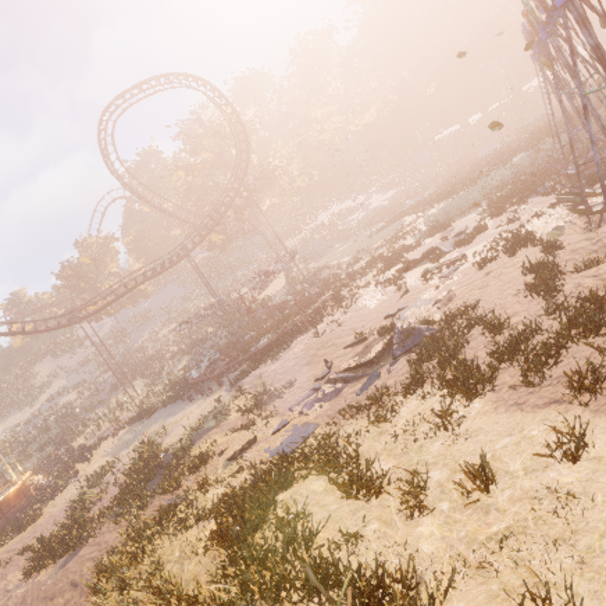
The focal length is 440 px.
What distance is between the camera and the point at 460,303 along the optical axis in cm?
1544

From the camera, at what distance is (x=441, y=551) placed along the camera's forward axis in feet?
22.0

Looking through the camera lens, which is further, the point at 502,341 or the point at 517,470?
the point at 502,341

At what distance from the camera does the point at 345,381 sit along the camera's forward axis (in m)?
14.9

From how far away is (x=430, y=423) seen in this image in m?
9.44

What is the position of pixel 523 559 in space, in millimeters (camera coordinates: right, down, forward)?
(2628, 3070, 5619)

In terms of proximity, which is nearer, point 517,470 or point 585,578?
point 585,578

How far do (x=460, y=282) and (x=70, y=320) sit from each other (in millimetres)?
31140

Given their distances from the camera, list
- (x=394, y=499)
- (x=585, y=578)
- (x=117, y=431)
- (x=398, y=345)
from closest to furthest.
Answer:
1. (x=585, y=578)
2. (x=394, y=499)
3. (x=398, y=345)
4. (x=117, y=431)

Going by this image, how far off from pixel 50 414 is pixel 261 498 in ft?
169

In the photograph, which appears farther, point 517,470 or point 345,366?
point 345,366

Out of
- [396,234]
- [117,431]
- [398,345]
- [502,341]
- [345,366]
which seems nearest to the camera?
[502,341]

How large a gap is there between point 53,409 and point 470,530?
188 ft

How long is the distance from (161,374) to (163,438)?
937 inches

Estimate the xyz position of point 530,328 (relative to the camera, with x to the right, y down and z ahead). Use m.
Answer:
(5.23, 0.57, 10.62)

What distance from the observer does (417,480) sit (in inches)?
312

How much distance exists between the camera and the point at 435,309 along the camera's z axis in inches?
645

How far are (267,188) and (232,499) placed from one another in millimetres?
41170

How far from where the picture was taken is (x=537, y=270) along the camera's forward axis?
1396 cm

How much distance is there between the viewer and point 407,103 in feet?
257

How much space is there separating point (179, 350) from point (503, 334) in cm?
4056

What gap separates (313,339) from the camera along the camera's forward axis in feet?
71.2

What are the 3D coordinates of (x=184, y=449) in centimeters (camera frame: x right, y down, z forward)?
(-460, 559, 1707)
